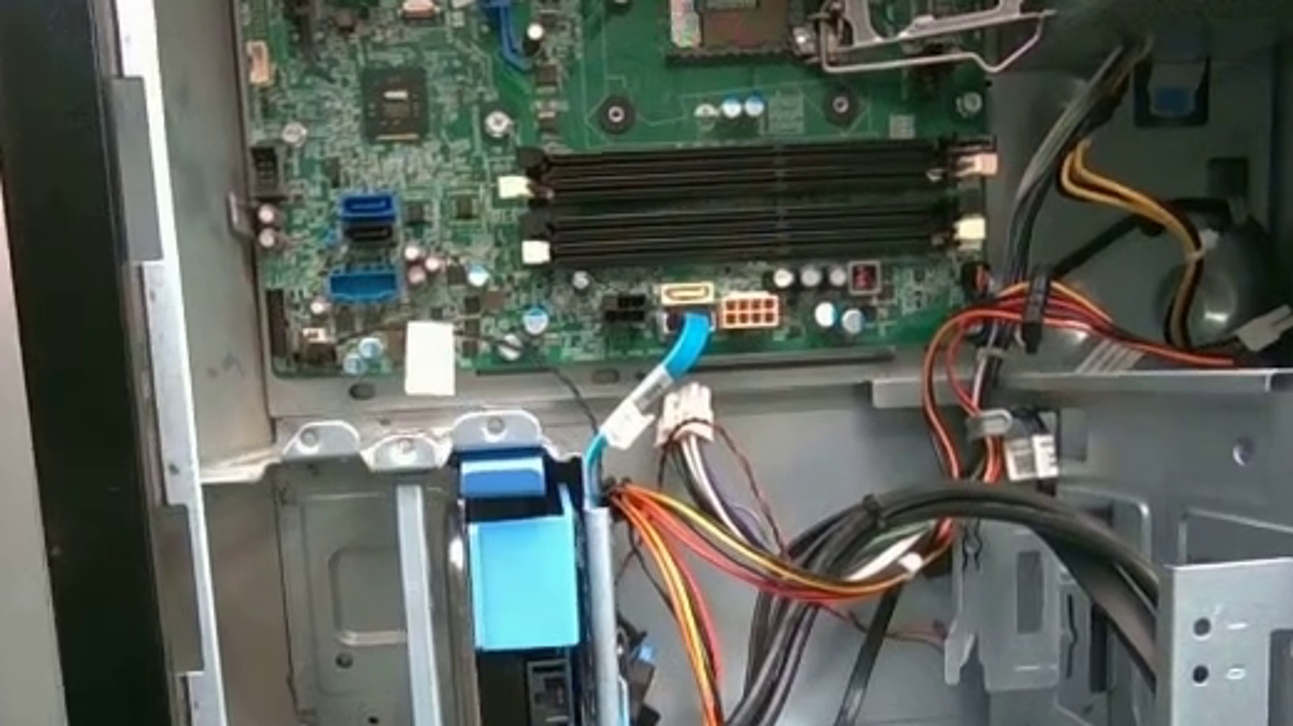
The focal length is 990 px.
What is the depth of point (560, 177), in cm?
31.7
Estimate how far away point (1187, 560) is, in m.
0.244
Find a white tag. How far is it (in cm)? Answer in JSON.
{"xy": [431, 339], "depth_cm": 28.1}
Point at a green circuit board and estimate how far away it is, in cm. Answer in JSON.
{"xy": [670, 3], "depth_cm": 31.9}
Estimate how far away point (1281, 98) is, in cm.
34.0
